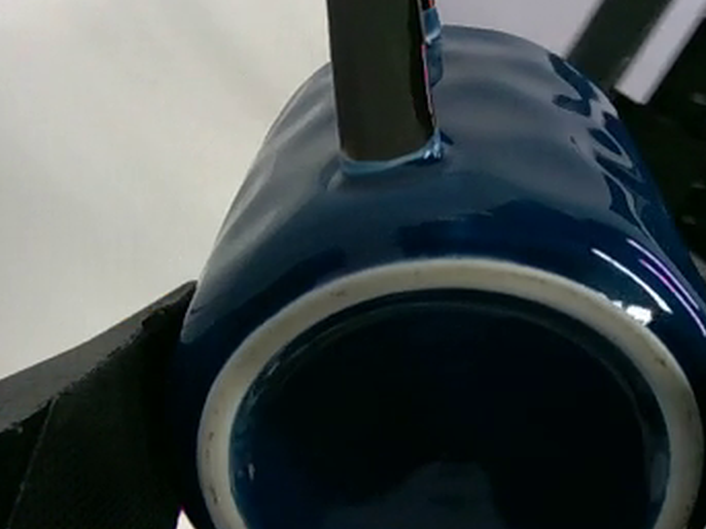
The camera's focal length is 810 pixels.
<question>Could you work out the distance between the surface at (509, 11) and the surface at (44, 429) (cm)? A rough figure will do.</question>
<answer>Approx. 75 cm</answer>
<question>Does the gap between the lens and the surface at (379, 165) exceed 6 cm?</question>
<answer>Yes</answer>
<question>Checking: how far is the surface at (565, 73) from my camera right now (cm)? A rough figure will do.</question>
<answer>Approx. 16 cm</answer>
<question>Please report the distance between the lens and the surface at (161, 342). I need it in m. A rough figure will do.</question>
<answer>Approx. 0.12 m</answer>
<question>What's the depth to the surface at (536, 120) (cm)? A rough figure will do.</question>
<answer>Approx. 13 cm</answer>
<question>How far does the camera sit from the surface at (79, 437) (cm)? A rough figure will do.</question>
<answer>Approx. 10 cm</answer>
